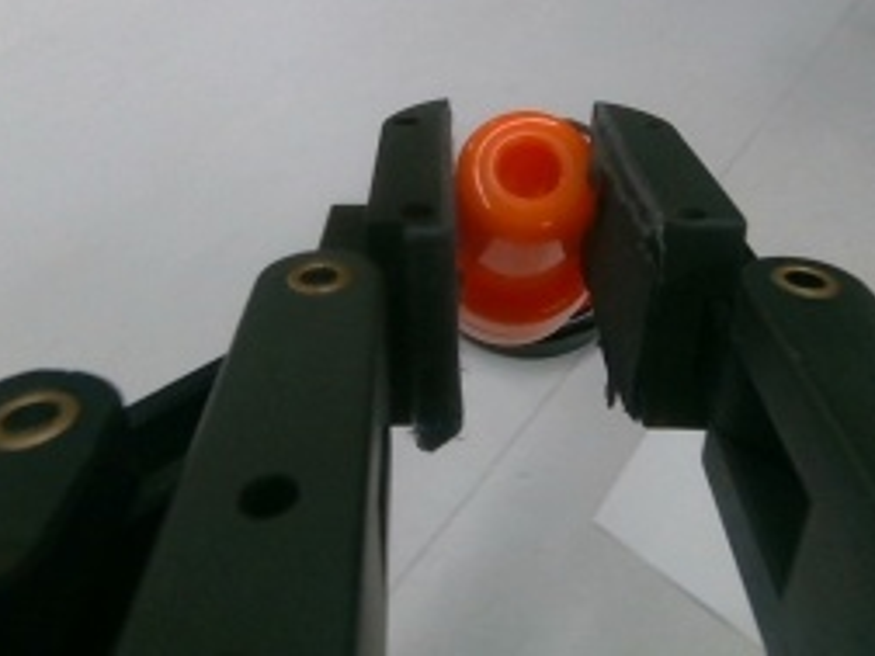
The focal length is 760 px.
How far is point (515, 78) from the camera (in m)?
0.308
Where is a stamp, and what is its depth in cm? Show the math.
Pixel: (526, 227)
Endpoints: (526, 112), (526, 341)
Size in the image = 341 − 112 = 229 px
Real size ≈ 3.3 cm
Distance from the camera = focal length × real size / size in the image = 760 × 3.3 / 229 = 11.0 cm
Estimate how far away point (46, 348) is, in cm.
21.1
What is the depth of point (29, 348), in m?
0.211
